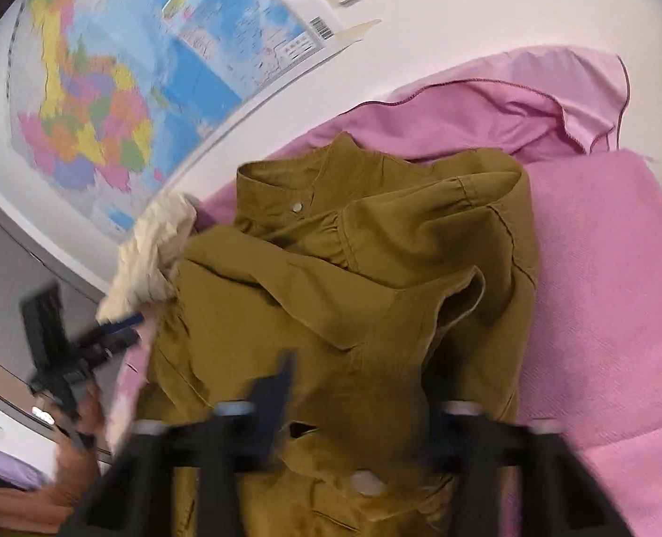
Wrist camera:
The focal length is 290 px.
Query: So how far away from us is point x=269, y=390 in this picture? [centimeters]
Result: about 9 cm
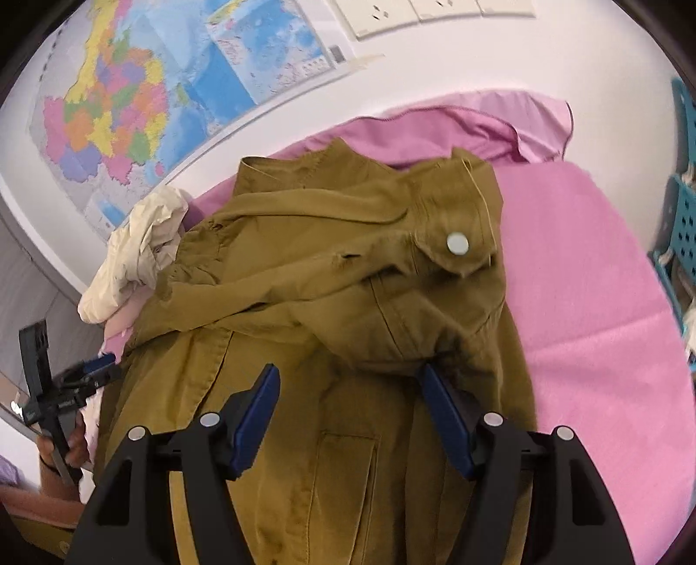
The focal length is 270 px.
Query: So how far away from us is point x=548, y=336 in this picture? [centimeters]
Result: about 11 cm
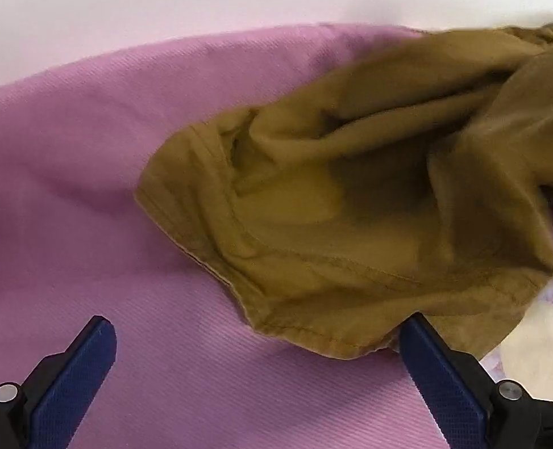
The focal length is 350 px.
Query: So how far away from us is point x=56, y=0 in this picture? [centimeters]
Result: about 13 cm
